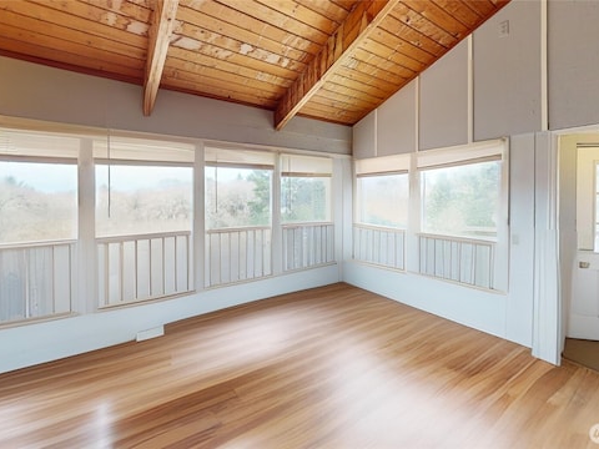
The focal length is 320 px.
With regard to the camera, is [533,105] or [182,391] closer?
[182,391]

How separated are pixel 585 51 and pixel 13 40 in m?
4.65

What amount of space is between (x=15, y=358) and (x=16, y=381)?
0.27 metres

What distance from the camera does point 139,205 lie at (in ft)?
11.2

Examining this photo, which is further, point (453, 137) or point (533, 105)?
point (453, 137)

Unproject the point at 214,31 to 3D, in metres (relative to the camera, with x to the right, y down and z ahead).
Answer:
(-0.80, -1.78, 2.95)

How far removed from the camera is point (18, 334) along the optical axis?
8.87ft

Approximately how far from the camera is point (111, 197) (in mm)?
3234

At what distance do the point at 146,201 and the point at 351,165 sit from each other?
131 inches

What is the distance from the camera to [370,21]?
9.23 ft

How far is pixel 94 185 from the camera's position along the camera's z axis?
3103mm

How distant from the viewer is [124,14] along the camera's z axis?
8.43ft

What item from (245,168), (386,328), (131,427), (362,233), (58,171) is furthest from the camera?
(362,233)

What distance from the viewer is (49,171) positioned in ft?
9.47

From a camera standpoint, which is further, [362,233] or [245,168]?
[362,233]

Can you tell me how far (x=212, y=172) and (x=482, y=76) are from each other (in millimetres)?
3191

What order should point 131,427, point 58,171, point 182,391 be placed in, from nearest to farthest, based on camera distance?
point 131,427
point 182,391
point 58,171

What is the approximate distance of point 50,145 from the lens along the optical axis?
287 cm

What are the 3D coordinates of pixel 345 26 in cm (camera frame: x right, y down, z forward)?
(43, -192, 315)

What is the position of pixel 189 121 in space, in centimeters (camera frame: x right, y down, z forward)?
(-129, -119, 369)

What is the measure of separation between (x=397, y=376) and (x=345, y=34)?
3132 millimetres

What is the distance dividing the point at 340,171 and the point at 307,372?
3530mm

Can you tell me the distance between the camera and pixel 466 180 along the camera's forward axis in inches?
153
